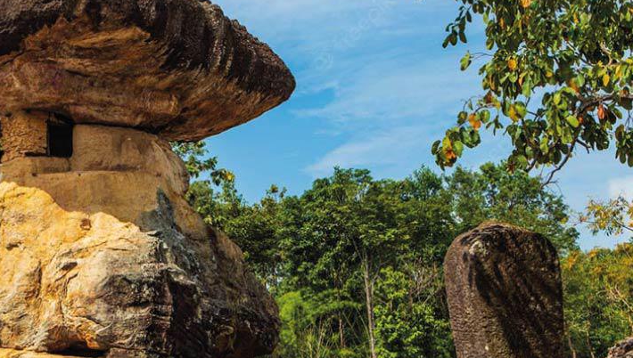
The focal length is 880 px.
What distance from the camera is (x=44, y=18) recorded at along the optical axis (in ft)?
36.2

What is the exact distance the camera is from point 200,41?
12.4m

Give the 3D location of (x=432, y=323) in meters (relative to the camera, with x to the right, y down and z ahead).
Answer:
(4.00, 5.03, 31.15)

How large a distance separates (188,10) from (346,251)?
21.8 m

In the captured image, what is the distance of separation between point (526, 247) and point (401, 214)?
27556mm

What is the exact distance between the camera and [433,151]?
7.59 meters

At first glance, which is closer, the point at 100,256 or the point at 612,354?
the point at 100,256

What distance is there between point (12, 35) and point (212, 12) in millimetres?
2862

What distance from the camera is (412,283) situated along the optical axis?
3236 centimetres

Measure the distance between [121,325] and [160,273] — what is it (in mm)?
844

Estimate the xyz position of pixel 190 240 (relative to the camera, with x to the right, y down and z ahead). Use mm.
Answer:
(-1892, 918, 13154)

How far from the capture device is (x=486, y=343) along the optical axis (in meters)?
5.89

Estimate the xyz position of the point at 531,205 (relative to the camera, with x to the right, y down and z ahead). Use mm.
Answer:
(11013, 1355, 46708)

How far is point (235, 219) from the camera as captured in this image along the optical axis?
32.2 m

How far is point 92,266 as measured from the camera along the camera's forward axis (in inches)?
448

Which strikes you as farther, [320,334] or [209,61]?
[320,334]

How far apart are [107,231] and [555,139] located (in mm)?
6678

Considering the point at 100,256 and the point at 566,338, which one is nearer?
the point at 100,256

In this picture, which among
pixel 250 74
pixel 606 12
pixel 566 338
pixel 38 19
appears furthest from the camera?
pixel 566 338

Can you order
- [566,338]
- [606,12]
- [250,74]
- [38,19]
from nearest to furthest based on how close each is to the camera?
[606,12]
[38,19]
[250,74]
[566,338]

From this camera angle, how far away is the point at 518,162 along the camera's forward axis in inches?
311

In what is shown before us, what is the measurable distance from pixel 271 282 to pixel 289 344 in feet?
19.3

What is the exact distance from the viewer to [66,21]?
36.3 feet
